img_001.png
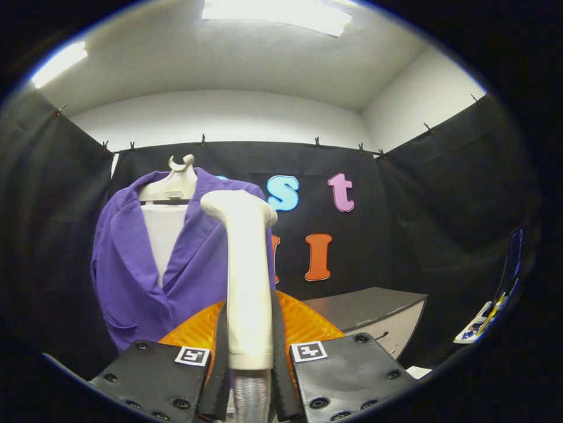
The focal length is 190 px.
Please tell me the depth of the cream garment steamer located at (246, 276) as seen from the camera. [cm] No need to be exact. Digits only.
11
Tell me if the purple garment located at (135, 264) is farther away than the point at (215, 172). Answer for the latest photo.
No
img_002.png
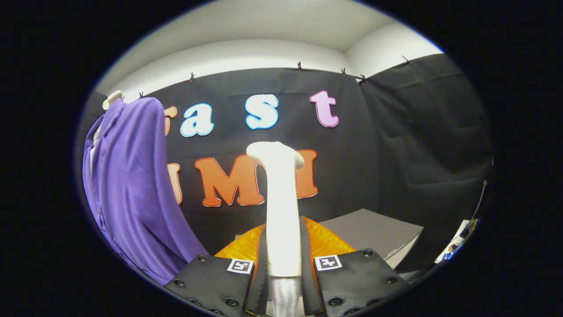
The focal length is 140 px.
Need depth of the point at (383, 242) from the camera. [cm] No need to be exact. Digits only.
27
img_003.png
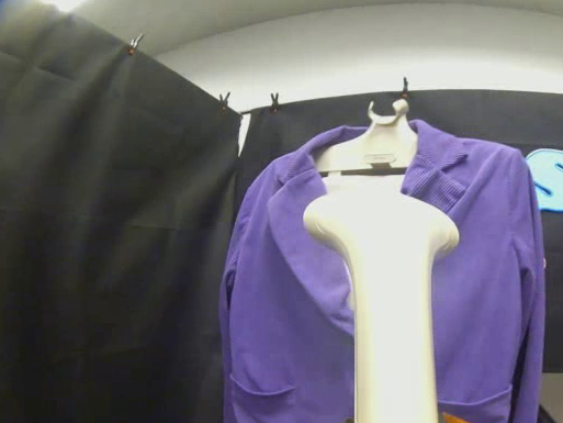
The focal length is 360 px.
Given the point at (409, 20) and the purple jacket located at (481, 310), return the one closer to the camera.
purple jacket located at (481, 310)
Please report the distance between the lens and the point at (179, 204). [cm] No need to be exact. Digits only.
120
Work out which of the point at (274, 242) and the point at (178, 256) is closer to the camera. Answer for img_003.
point at (274, 242)
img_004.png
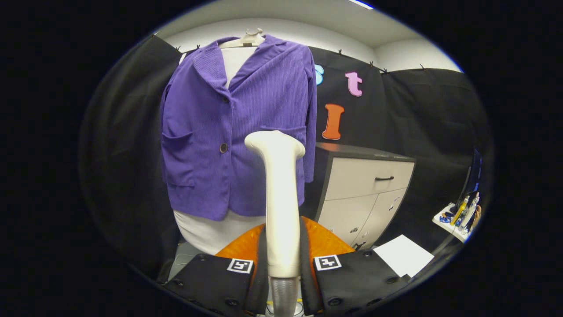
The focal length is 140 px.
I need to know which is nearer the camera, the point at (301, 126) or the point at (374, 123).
point at (301, 126)
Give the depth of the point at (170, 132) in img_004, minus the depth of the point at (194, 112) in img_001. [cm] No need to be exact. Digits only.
-123
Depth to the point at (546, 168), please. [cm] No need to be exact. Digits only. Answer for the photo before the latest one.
89
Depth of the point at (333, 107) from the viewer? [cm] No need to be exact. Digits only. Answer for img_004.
97
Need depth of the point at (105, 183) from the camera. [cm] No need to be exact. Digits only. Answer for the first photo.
86
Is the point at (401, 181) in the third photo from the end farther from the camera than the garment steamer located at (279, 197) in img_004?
Yes
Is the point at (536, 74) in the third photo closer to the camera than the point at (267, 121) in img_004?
No
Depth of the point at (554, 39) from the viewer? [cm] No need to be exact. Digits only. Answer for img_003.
135
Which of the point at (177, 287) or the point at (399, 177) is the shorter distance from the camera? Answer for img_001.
point at (177, 287)
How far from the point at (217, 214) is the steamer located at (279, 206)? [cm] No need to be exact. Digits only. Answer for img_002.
76
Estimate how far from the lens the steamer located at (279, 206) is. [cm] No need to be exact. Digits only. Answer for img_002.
12
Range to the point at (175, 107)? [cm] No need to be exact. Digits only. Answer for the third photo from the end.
67
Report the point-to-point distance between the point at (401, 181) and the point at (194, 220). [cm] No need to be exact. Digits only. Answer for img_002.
138
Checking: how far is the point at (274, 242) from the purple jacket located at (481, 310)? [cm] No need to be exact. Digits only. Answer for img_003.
29
